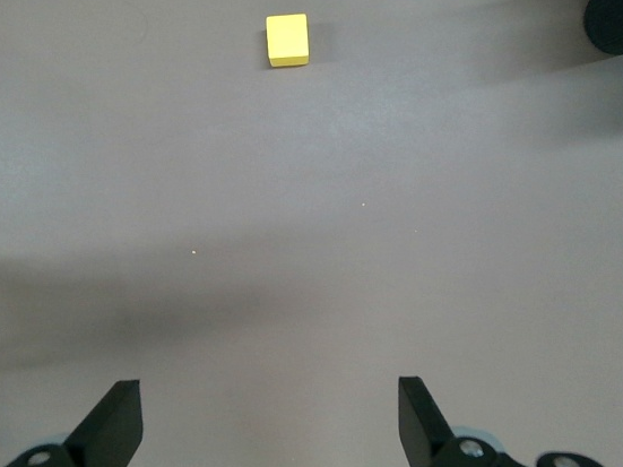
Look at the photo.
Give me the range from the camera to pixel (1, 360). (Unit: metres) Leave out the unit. 0.631
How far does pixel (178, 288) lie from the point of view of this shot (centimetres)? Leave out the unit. 61.9
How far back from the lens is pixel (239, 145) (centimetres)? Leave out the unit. 59.0
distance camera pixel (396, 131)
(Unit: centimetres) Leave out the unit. 59.1
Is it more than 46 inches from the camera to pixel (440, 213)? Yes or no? No
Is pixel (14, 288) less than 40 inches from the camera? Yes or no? Yes
